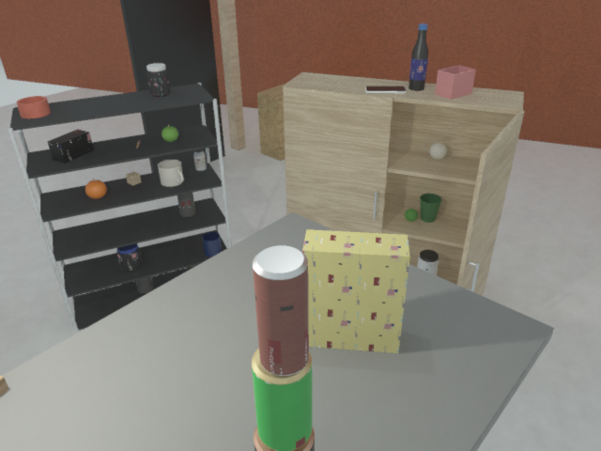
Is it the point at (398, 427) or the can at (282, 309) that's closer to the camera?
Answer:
can at (282, 309)
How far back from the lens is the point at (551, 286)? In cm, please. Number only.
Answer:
228.2
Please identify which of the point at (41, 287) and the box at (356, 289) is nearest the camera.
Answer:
box at (356, 289)
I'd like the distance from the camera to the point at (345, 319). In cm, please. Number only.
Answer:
84.4
